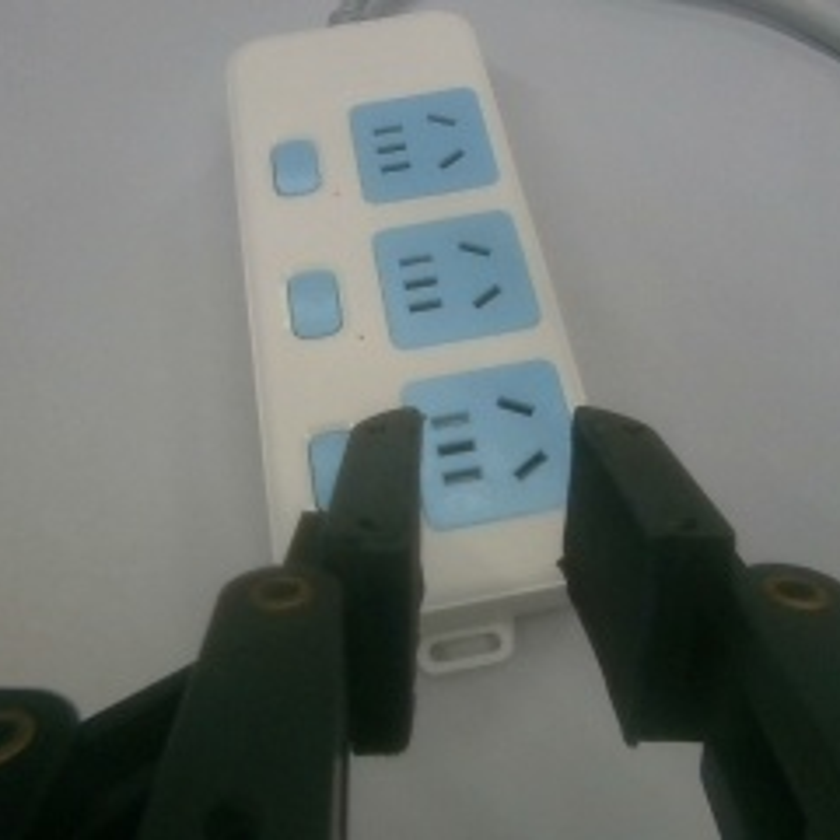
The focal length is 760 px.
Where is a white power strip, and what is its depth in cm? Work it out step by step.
Location: (397, 274)
Endpoints: (257, 359), (560, 329)
Apparent size = sqrt((560 - 257)^2 + (359 - 329)^2) = 304 px
Physical size ≈ 6.9 cm
Depth = focal length * physical size / apparent size = 760 * 6.9 / 304 = 17.2 cm
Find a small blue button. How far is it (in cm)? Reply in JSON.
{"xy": [292, 155], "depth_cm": 19.6}
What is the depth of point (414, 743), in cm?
16.5
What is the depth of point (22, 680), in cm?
17.3
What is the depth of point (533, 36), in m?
0.253
